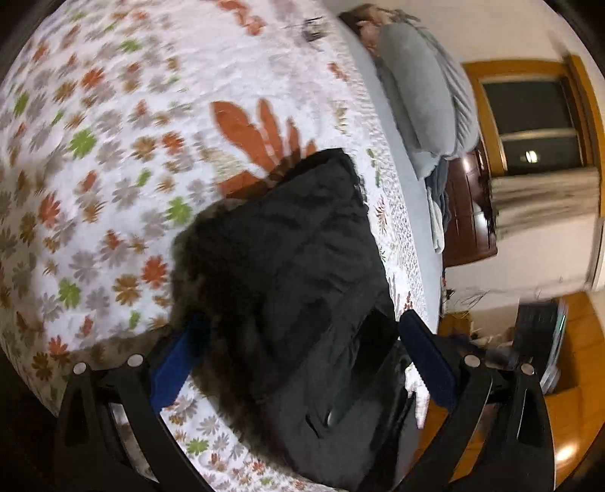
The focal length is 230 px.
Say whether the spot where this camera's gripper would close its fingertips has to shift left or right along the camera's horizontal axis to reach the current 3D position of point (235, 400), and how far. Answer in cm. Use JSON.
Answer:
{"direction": "left", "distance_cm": 3.8}

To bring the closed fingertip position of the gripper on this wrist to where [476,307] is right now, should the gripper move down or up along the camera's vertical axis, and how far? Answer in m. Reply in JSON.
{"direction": "down", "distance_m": 0.590}

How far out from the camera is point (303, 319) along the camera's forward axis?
0.108 meters

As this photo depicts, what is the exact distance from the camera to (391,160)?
59.8 cm

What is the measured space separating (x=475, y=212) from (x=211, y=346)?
207.0 centimetres

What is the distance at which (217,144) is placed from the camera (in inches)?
4.58

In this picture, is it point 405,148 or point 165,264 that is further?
point 405,148

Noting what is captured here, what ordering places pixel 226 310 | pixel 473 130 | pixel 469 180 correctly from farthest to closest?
1. pixel 469 180
2. pixel 473 130
3. pixel 226 310

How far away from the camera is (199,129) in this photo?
0.106 metres

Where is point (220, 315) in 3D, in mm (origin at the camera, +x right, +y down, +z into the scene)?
(-41, 33, 106)

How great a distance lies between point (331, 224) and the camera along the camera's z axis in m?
0.136

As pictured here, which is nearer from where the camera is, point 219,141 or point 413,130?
point 219,141

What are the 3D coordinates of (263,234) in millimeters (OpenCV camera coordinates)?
(-19, -7, 110)

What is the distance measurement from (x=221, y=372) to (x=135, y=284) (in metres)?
0.062

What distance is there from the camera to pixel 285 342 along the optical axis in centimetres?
9.9

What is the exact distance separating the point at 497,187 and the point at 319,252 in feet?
6.437

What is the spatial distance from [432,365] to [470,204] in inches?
78.33

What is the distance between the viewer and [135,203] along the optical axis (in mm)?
78

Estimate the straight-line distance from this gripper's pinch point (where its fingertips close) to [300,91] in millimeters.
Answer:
225

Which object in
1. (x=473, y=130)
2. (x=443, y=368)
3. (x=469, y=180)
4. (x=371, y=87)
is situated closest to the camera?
(x=443, y=368)

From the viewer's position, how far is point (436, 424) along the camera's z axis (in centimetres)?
121.3

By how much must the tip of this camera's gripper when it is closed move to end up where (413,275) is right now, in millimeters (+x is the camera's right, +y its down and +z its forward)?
(328, 45, 508)

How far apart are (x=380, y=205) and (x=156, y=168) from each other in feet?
1.385

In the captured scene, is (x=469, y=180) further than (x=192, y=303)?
Yes

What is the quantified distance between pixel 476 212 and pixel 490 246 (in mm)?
367

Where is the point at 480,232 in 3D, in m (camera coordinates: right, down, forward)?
(1.520, -0.142, 1.563)

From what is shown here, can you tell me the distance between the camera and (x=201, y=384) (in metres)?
0.092
